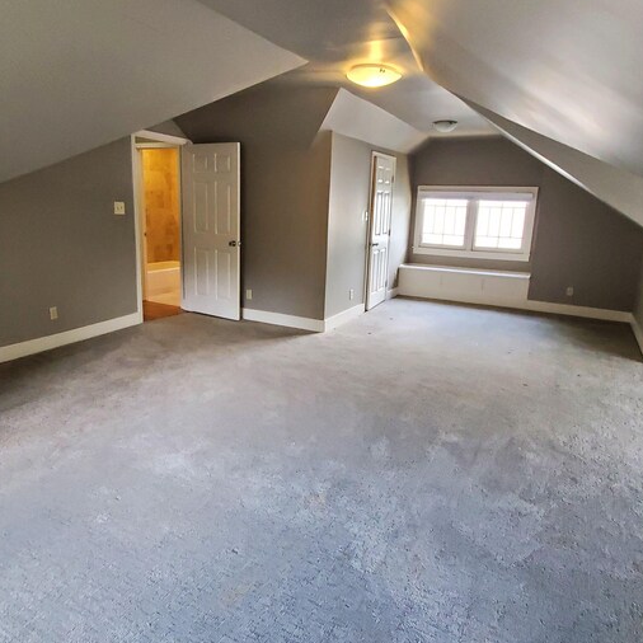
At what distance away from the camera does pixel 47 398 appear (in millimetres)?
3157

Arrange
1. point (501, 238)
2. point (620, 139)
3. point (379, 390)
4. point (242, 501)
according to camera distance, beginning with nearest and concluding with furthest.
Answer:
point (620, 139) < point (242, 501) < point (379, 390) < point (501, 238)

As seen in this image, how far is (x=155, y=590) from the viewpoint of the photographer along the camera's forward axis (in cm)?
169

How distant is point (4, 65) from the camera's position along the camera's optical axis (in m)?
2.12

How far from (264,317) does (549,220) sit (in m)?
4.12

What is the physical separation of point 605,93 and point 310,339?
3.59m

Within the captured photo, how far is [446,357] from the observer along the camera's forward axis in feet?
14.3

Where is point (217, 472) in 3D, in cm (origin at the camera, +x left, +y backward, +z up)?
(53, -241, -77)

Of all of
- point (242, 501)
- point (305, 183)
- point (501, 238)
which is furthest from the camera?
point (501, 238)

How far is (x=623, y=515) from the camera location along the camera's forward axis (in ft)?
7.27

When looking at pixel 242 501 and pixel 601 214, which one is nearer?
pixel 242 501

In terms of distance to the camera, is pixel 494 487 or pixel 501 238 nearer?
pixel 494 487

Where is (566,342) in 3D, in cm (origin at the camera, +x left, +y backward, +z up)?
(-260, -499, -22)

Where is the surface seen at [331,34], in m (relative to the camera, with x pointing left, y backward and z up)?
(-0.05, -2.60, 1.64)

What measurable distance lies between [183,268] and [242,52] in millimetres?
3146

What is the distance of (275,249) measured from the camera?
16.8 feet

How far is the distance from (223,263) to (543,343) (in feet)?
11.8

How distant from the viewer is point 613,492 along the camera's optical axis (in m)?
2.39

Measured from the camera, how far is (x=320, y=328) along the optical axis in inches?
198

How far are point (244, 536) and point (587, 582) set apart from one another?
1.34 m

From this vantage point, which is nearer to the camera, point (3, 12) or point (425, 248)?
point (3, 12)

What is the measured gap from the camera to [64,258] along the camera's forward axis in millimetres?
4102

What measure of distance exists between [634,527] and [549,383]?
1811 millimetres
